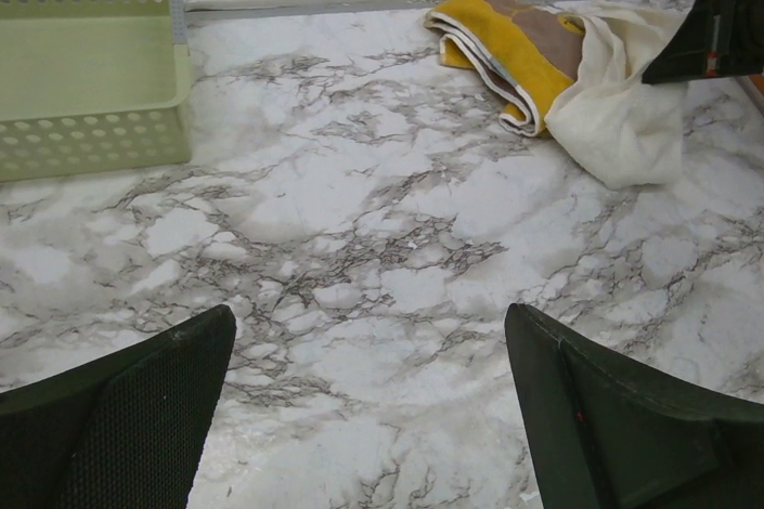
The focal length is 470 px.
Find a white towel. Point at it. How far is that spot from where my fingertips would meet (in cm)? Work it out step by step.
Where the fingertips would meet: pixel (369, 314), depth ≈ 14.9 cm
White towel: pixel (612, 119), depth ≈ 46.8 cm
Forward = object depth − fingertip depth = 46.8 − 14.9 = 31.9 cm
Right of the fingertips ≈ 22.8 cm
Down from the fingertips ≈ -15.5 cm
Total distance = √(forward² + right² + down²) = √(31.9² + 22.8² + (-15.5)²) = 42.2 cm
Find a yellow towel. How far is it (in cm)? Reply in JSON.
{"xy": [510, 41], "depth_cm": 50.0}
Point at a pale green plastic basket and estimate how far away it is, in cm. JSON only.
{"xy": [61, 63], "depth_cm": 44.3}
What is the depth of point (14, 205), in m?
0.38
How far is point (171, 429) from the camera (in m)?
0.11
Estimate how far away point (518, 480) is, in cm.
35.9
